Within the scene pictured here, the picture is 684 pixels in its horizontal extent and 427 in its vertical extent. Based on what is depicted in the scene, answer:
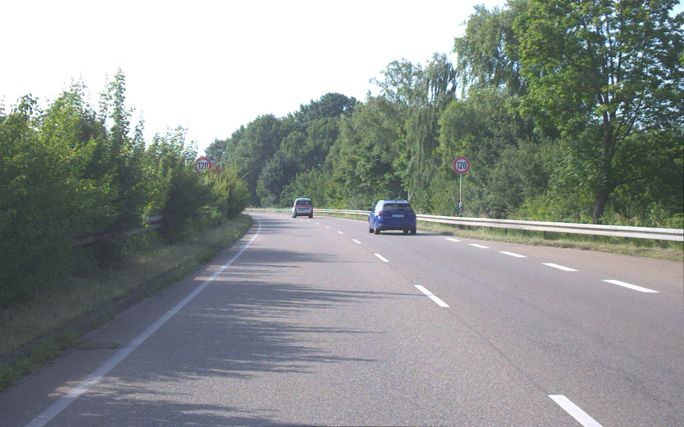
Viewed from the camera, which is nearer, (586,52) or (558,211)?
(586,52)

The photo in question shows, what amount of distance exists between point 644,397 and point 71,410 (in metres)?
4.40

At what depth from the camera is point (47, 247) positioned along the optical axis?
13750 millimetres

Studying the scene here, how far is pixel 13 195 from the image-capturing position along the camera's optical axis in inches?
480

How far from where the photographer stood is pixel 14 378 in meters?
9.76

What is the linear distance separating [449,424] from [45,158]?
289 inches

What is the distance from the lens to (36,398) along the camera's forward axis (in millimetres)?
9286

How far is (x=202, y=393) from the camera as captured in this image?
31.5 ft

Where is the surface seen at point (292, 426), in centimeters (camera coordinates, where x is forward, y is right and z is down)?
(821, -32, 145)

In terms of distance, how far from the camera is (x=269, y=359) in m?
11.6

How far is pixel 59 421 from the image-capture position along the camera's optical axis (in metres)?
8.40

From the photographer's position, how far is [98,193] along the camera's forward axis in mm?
17961

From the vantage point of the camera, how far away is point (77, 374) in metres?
10.6

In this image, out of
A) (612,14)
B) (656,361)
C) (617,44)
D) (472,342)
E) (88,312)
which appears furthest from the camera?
(617,44)

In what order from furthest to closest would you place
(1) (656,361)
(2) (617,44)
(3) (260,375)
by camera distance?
1. (2) (617,44)
2. (1) (656,361)
3. (3) (260,375)

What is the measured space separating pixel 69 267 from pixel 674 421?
29.1ft

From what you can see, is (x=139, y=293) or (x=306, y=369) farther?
(x=139, y=293)

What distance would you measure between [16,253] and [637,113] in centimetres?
2943

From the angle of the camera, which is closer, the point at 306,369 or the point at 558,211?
the point at 306,369

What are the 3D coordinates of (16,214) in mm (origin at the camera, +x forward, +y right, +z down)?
(13073, -3458, 51)

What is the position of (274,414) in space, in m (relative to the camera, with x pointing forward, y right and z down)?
(8.66, -0.46, 1.45)

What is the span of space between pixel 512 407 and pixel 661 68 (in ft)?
116

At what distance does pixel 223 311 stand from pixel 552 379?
6.95 metres
